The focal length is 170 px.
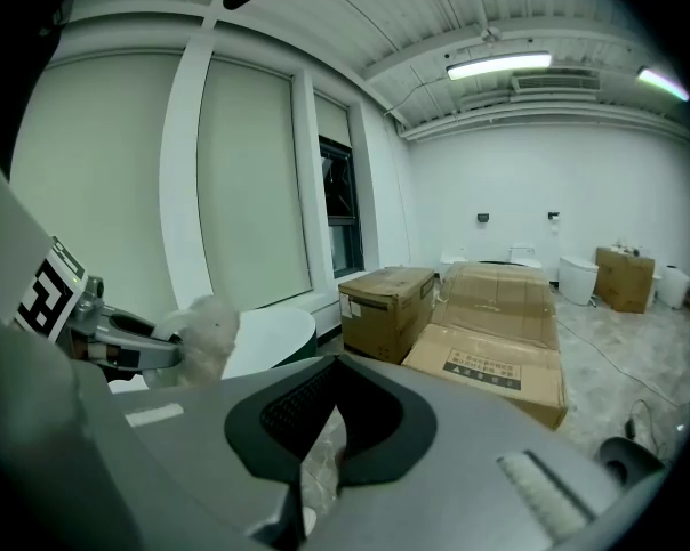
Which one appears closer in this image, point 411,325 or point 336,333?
point 411,325

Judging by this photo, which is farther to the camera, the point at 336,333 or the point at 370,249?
the point at 370,249

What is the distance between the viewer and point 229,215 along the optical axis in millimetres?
930

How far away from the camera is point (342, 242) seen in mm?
2051

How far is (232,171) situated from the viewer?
89.8 cm

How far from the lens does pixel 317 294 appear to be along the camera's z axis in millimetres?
1382

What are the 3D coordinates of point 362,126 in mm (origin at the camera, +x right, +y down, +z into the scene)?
(218, -1684, 1585)

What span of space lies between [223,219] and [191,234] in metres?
0.28

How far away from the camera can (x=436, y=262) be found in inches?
104.26

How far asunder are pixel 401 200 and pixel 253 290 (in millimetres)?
2115

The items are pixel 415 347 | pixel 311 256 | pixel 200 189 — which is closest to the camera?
pixel 415 347

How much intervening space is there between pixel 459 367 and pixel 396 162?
2505mm

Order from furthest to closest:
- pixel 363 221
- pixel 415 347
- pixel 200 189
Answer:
pixel 363 221 → pixel 200 189 → pixel 415 347

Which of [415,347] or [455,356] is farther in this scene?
[415,347]

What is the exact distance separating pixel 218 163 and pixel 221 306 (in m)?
1.19

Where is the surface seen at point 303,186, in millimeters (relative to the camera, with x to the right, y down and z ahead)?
(-323, -702, 1246)

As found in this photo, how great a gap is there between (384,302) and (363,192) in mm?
1383

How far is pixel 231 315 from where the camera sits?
0.18 m

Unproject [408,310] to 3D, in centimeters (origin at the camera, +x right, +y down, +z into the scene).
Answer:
(37.6, 21.0, 98.8)

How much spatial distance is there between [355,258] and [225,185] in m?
1.52

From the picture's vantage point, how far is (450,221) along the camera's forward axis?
2.38 meters

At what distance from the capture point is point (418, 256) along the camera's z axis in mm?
2678

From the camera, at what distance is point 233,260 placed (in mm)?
982
